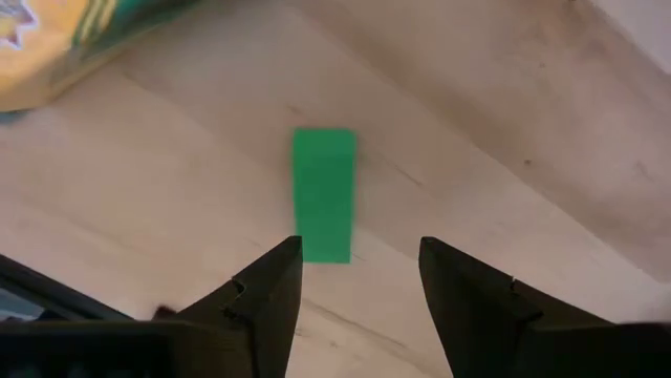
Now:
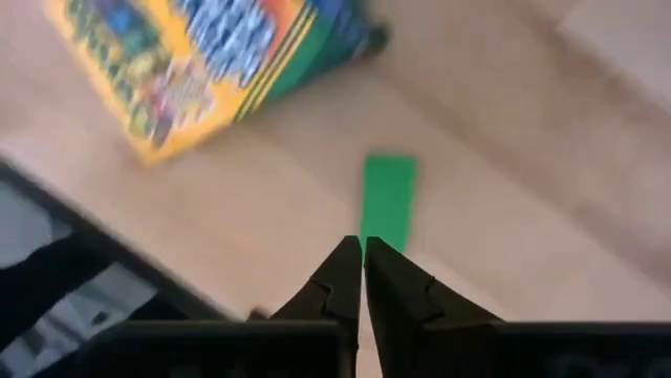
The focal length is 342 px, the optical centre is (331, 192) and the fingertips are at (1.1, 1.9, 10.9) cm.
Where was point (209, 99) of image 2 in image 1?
[29, 12]
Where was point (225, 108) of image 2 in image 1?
[59, 21]
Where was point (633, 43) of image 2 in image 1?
out of view
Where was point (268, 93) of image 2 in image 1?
[121, 4]
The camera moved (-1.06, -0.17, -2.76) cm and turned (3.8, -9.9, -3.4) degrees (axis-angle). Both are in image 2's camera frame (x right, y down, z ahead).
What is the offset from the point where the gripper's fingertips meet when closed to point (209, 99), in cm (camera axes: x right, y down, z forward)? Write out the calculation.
Same point in image 1: (29, 12)
Lens distortion: small
With the camera's turn undone = (29, 12) rotated by (-3.8, 9.9, 3.4) degrees = (136, 46)
Disparity in x = 136 - 209 = -73 px
Pixels from centre = 136 - 331 = -195 px
Depth = (focal length * move right - pixels from centre * move ahead) / disparity = (342 * (-1.06) - (-195) * (-2.76)) / (-73) = (-362.52 - 538.2) / (-73) = -900.72 / (-73) = 12.3 cm
Right of the camera = (x - centre x) * depth / focal length = (209 - 331) * 12.3 / 342 = -4.4 cm
Down from the camera = (y - centre y) * depth / focal length = (99 - 192) * 12.3 / 342 = -3.3 cm
Offset = (right, down, depth) - fingertips = (-4.4, -3.3, 12.3) - (1.1, 1.9, 10.9) = (-5.5, -5.2, 1.4) cm
Is that point where the fingertips would close? no
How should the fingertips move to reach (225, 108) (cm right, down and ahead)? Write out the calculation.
Same point in image 1: (59, 21)
Lens distortion: small
With the camera's turn undone = (59, 21) rotated by (-3.8, 9.9, 3.4) degrees = (159, 53)
Disparity in x = 159 - 225 = -66 px
Pixels from centre = 159 - 331 = -172 px
Depth = (focal length * move right - pixels from centre * move ahead) / disparity = (342 * (-1.06) - (-172) * (-2.76)) / (-66) = (-362.52 - 474.72) / (-66) = -837.24 / (-66) = 12.7 cm
Right of the camera = (x - centre x) * depth / focal length = (225 - 331) * 12.7 / 342 = -3.9 cm
Down from the camera = (y - centre y) * depth / focal length = (108 - 192) * 12.7 / 342 = -3.1 cm
Offset = (right, down, depth) - fingertips = (-3.9, -3.1, 12.7) - (1.1, 1.9, 10.9) = (-5.0, -5.0, 1.8) cm
Is that point where the fingertips would close? no
